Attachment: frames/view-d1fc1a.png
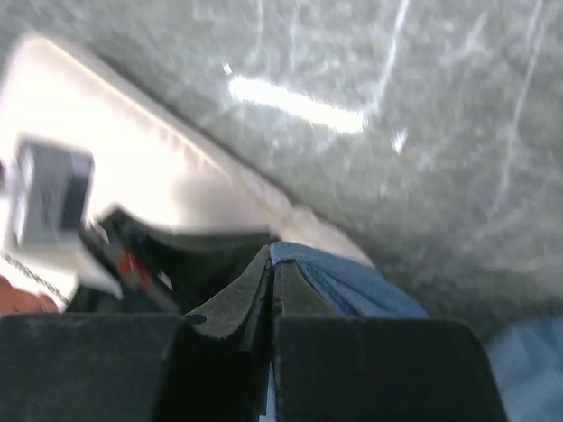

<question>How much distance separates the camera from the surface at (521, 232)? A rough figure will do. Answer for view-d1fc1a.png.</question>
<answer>roughly 0.29 m</answer>
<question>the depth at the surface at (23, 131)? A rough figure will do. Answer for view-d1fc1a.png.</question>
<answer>roughly 0.36 m</answer>
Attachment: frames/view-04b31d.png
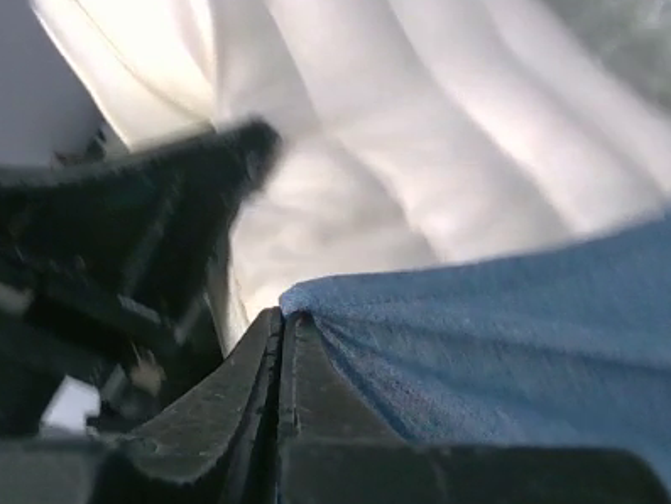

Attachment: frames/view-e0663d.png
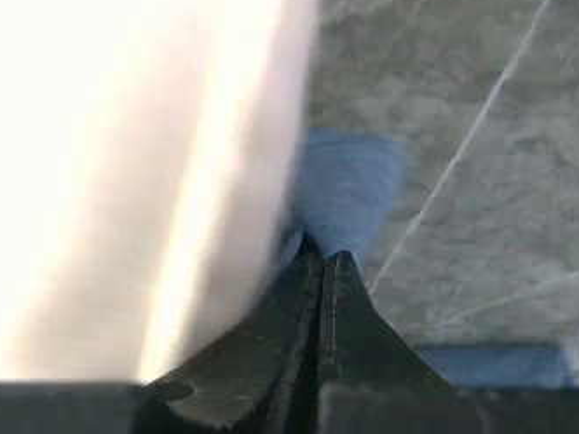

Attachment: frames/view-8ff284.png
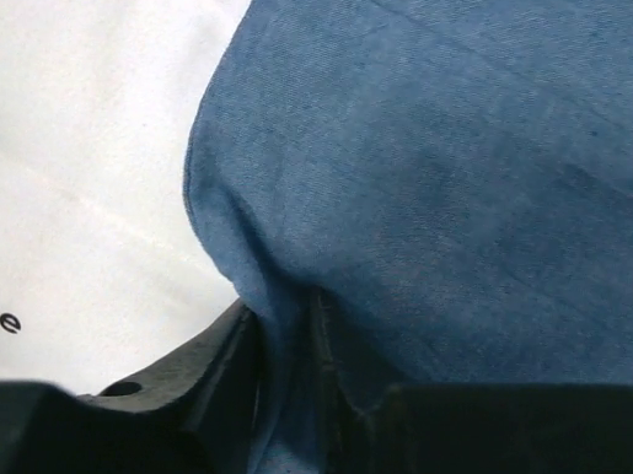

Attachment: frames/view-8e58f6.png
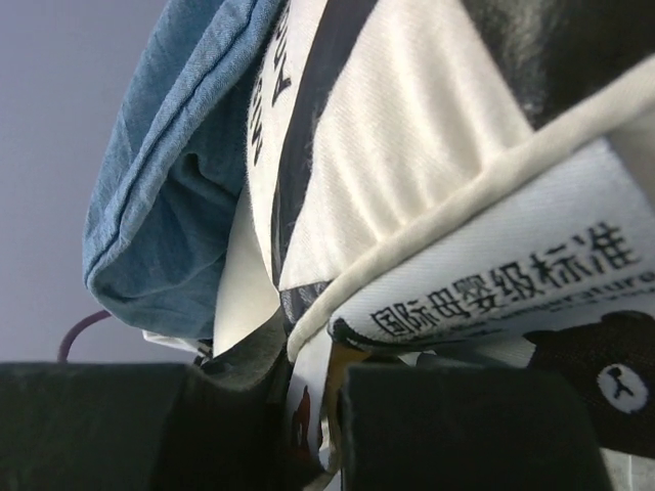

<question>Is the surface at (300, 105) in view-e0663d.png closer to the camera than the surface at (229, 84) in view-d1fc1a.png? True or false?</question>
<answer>true</answer>
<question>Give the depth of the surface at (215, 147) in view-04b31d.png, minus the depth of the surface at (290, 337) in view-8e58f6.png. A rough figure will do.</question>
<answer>0.14 m</answer>
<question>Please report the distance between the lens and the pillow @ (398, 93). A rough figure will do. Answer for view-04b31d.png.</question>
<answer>roughly 0.30 m</answer>
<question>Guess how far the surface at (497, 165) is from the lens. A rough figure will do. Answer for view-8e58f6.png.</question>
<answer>roughly 0.05 m</answer>
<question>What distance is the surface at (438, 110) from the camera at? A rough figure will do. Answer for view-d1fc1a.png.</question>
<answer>roughly 0.29 m</answer>
